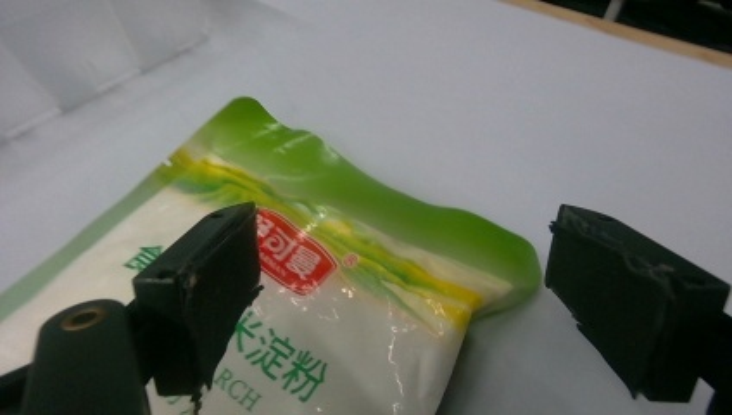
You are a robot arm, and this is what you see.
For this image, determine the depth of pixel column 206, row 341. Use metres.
0.069 metres
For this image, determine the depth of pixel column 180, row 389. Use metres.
0.067 metres
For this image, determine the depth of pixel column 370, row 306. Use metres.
0.113 metres
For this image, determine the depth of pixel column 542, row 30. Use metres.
0.250 metres
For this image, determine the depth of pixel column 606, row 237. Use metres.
0.075 metres
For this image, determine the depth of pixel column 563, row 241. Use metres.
0.086 metres
